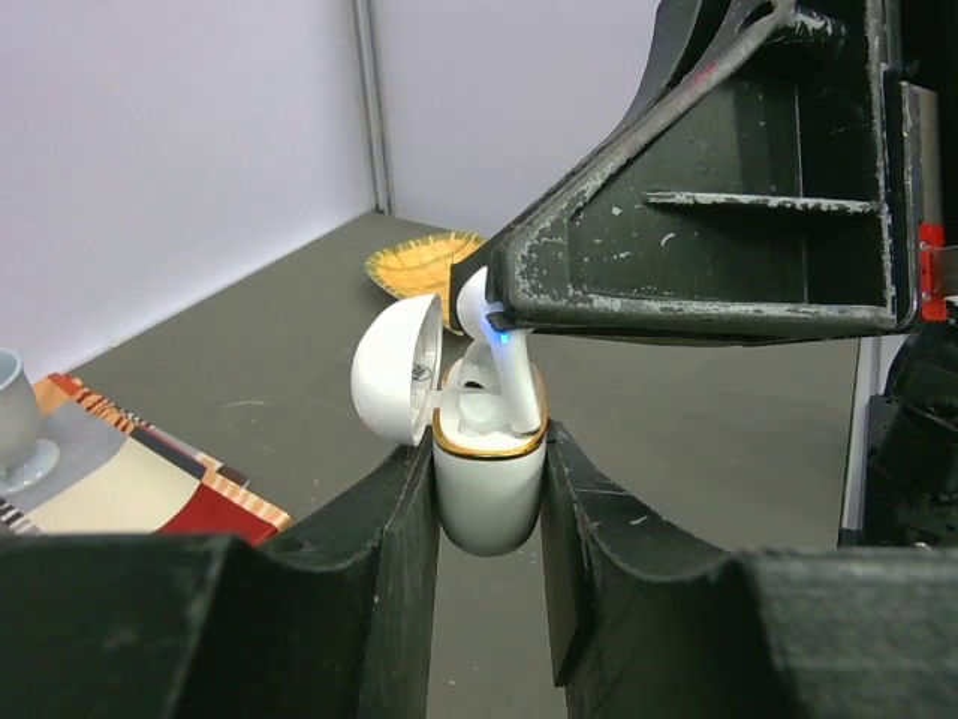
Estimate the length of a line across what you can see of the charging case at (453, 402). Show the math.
Physical size ≈ 5.3 cm
Edges: (386, 311), (537, 515)
Apparent size = sqrt((537 - 386)^2 + (515 - 311)^2) = 254 px
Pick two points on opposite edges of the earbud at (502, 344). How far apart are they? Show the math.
Physical size ≈ 3.0 cm
Edges: (471, 277), (540, 422)
Apparent size = sqrt((540 - 471)^2 + (422 - 277)^2) = 161 px
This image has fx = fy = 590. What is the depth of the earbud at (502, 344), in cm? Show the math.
Depth = focal length * physical size / apparent size = 590 * 3.0 / 161 = 11.0 cm
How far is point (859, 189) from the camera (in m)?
0.117
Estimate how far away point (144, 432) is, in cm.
50.2
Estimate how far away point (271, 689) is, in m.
0.044
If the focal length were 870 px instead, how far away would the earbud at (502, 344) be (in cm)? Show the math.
Depth = focal length * physical size / apparent size = 870 * 3.0 / 161 = 16.2 cm
